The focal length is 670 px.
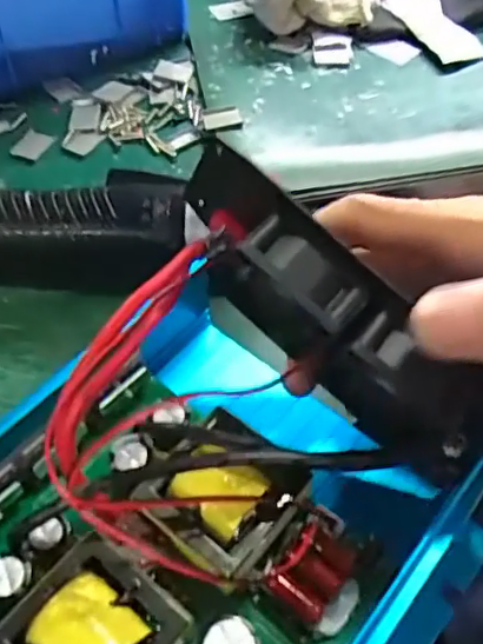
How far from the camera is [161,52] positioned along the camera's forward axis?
0.46 m

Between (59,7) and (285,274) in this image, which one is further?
(59,7)

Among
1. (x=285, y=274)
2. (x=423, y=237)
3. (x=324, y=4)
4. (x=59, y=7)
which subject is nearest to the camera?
(x=285, y=274)

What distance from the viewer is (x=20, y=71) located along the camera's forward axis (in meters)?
0.42

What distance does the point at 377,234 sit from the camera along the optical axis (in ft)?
0.73

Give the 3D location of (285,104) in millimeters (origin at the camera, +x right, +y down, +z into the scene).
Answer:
(28, -140, 421)

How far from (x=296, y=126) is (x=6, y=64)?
0.19 metres

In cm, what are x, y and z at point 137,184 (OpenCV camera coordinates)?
(-5.1, -6.8, 32.2)

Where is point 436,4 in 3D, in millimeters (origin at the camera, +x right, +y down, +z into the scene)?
(141, -231, 474)

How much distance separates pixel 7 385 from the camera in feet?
1.00

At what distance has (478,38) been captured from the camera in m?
0.46

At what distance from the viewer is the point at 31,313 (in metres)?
0.33

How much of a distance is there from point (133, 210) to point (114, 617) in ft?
0.60

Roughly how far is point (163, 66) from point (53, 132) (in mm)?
89

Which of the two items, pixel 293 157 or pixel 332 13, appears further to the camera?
pixel 332 13

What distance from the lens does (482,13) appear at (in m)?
0.47

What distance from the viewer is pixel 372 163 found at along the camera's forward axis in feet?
1.37

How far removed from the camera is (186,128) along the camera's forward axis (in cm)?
41.4

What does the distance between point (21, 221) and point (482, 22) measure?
0.35 metres

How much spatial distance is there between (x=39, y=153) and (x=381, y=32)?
0.25m

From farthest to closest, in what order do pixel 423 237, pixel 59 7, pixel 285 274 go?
pixel 59 7 > pixel 423 237 > pixel 285 274

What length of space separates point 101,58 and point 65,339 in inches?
8.95

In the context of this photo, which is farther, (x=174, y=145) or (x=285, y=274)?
(x=174, y=145)
